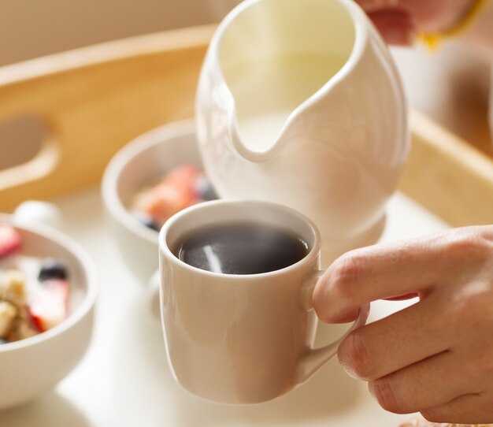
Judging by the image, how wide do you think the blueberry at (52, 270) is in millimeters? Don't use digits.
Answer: Fourteen millimetres
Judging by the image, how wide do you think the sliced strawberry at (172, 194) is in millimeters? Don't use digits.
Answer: Twenty millimetres
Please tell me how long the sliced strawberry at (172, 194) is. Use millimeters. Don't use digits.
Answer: Thirty-eight millimetres
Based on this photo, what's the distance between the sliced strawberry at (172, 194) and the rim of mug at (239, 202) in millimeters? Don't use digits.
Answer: One hundred eighty millimetres
